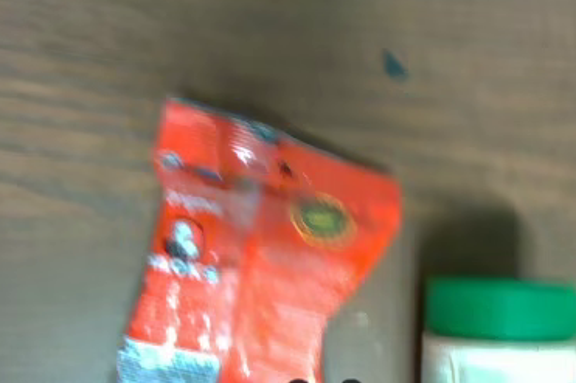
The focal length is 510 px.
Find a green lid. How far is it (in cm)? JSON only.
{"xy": [482, 310], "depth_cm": 20.4}
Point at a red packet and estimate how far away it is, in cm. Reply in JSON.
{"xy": [281, 214], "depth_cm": 23.3}
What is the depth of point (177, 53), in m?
0.239
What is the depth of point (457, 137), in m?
0.265
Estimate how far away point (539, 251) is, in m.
0.272
